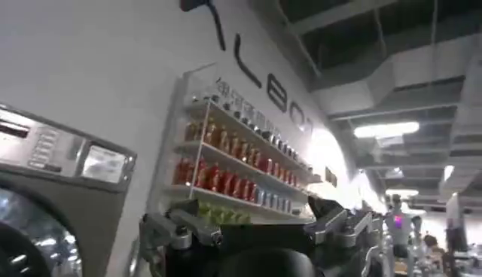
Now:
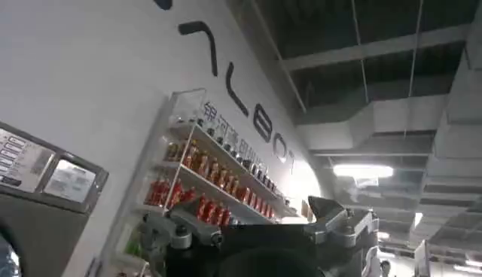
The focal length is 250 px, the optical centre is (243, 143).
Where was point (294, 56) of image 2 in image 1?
[303, 18]
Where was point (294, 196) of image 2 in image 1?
[316, 163]
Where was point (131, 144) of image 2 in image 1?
[151, 128]
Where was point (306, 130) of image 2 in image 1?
[322, 95]
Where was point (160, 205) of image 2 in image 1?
[187, 183]
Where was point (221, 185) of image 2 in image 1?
[243, 159]
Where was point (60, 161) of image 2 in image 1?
[91, 146]
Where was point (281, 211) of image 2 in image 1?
[305, 178]
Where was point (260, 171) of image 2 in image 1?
[280, 141]
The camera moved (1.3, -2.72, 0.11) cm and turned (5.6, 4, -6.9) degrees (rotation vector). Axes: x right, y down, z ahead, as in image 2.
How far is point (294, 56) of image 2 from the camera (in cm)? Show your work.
In image 1: (303, 18)
Lens distortion: small
With the camera's turn undone = (303, 18) rotated by (-5.6, -4, 6.9) degrees = (295, 55)
Parallax in x = 295 − 294 = 1 px, too small to triangulate
Depth by eye ≈ 400.2 cm
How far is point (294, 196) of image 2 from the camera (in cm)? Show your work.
In image 1: (316, 163)
Lens distortion: small
With the camera's turn undone = (316, 163) rotated by (-5.6, -4, 6.9) degrees = (294, 195)
Parallax in y = 195 − 196 = -1 px, too small to triangulate
Depth by eye ≈ 507.6 cm
